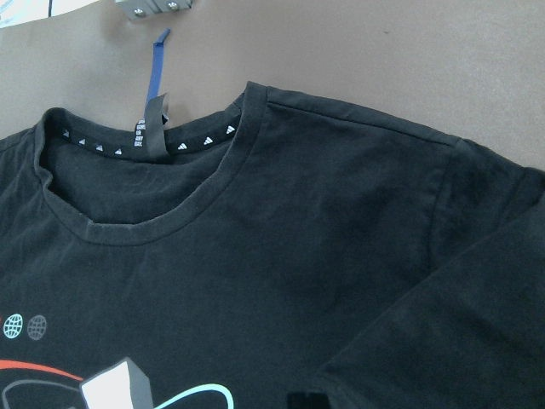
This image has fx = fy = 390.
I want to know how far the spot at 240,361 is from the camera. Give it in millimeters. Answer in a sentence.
The spot at 240,361 has a depth from the camera of 238 mm.
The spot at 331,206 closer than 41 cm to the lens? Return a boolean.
True
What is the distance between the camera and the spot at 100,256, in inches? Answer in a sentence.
The distance between the lens and the spot at 100,256 is 11.3 in.
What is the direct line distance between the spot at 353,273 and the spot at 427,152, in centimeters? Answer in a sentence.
The spot at 353,273 and the spot at 427,152 sit about 8.4 cm from each other.
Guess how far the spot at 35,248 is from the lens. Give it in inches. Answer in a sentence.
The camera sees the spot at 35,248 at a depth of 12.1 in.
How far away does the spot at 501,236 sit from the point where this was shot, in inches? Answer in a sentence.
The spot at 501,236 is at a depth of 7.9 in.
